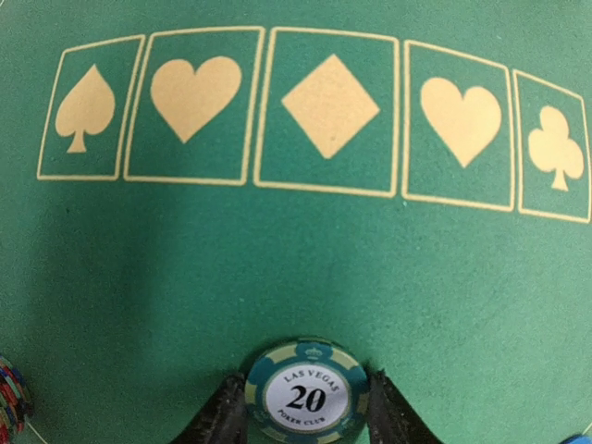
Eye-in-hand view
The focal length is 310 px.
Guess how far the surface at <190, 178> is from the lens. 0.091 meters.
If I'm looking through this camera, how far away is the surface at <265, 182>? 0.091 meters.
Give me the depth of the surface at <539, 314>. 0.093 meters.
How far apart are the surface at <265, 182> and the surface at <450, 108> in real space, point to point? 0.065 meters.
